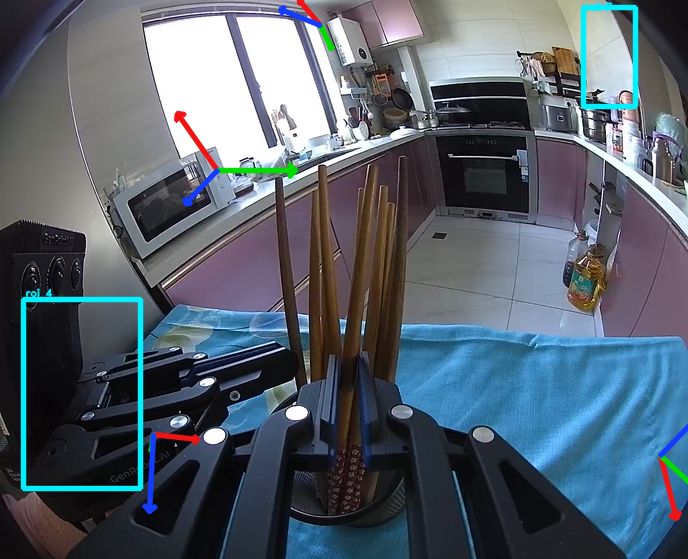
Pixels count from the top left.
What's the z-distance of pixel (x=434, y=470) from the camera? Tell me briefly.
Close to 53 mm.
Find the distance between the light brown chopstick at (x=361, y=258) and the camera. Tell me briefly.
Its depth is about 131 mm.
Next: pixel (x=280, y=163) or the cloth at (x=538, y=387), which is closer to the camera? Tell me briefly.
Pretty sure it's the cloth at (x=538, y=387).
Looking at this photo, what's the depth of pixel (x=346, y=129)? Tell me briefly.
1909 mm.
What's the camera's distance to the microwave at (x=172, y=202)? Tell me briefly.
I'd estimate 724 mm.
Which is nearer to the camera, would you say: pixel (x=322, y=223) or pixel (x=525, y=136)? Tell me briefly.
pixel (x=322, y=223)
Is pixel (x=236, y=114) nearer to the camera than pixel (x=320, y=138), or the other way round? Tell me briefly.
Should be pixel (x=236, y=114).
